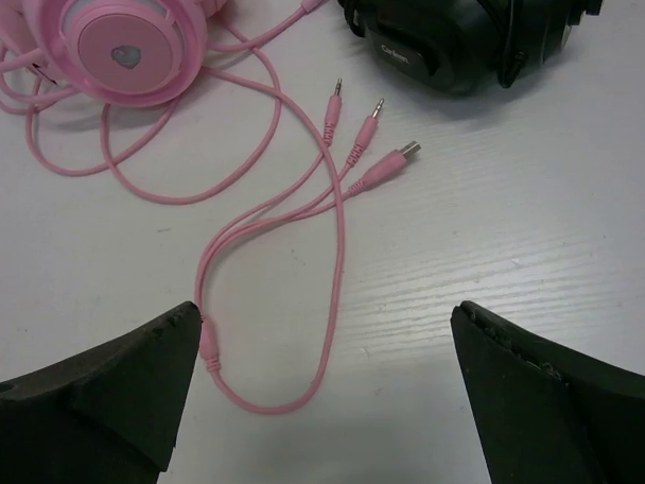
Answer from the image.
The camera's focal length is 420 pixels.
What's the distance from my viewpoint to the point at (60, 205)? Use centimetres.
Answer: 31.3 cm.
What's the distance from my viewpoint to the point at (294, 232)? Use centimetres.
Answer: 26.6 cm.
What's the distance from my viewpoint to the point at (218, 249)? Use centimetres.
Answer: 27.5 cm.
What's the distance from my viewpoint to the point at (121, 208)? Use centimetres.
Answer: 30.1 cm.
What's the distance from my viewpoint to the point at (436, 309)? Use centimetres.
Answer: 23.5 cm.
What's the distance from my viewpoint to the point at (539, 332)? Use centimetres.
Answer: 21.8 cm.
